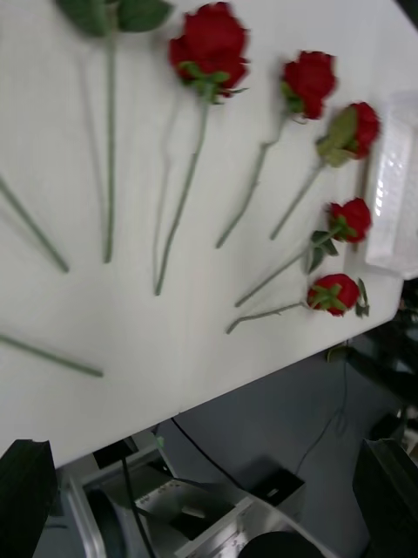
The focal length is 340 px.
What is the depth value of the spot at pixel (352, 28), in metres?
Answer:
It's 0.598 metres away.
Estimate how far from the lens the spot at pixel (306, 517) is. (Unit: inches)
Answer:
About 110.6 inches from the camera.
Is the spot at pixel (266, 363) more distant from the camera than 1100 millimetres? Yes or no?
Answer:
no
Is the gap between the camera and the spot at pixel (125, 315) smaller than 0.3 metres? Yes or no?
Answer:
no
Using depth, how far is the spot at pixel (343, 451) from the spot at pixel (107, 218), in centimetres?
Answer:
Around 349.2 centimetres.
